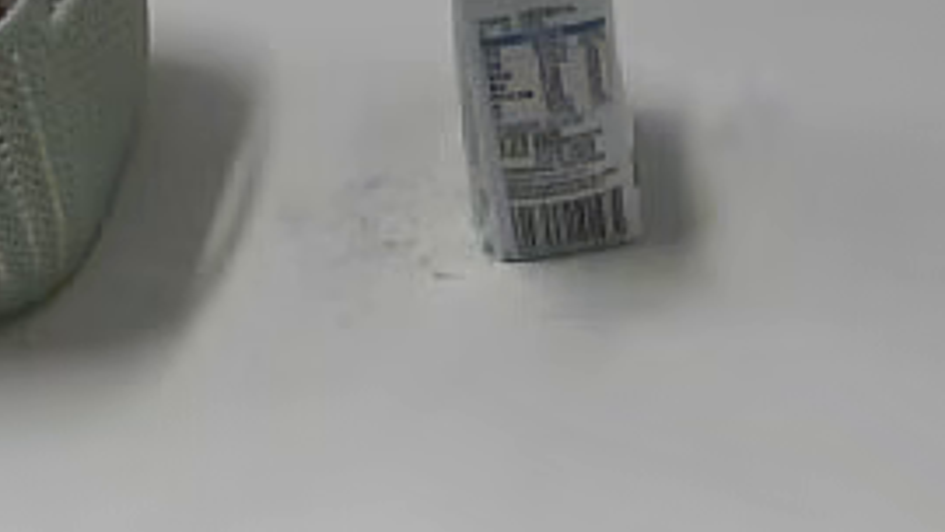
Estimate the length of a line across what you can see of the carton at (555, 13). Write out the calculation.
Actual size ≈ 3.9 cm
Endpoints: (452, 25), (612, 7)
Size in pixels = √((612 − 452)² + (25 − 7)²) = 161 px
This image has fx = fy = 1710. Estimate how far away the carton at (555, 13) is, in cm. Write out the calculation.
Distance = focal length × actual size ÷ size in pixels = 1710 × 3.9 ÷ 161 = 41.4 cm
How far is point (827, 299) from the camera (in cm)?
45.3
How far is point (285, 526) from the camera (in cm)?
41.6
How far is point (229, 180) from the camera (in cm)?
50.1
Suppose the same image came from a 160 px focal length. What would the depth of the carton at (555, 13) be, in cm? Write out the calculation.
Distance = focal length × actual size ÷ size in pixels = 160 × 3.9 ÷ 161 = 3.9 cm
